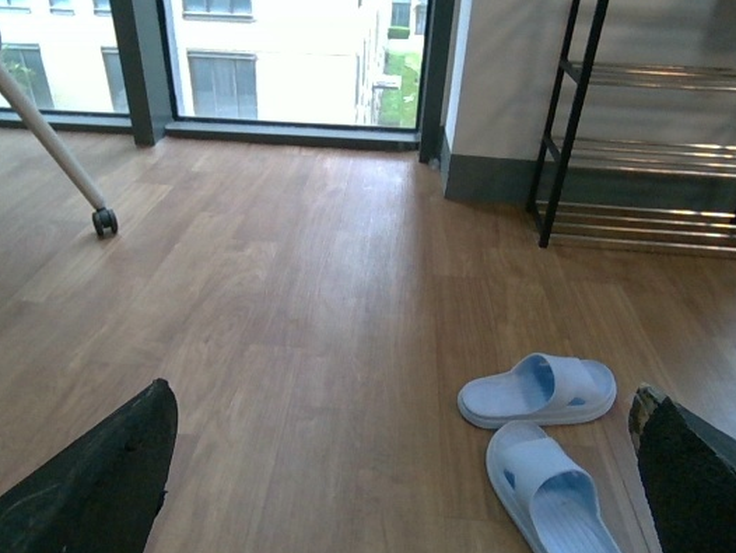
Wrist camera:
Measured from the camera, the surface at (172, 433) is 0.096 m away.
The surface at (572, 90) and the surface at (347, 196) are 0.585 m apart.
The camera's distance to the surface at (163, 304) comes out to 0.961 m.
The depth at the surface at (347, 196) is 1.388 m.
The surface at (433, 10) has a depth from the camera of 1.451 m.
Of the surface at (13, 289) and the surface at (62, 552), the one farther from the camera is the surface at (13, 289).
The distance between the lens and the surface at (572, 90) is 1.325 m.
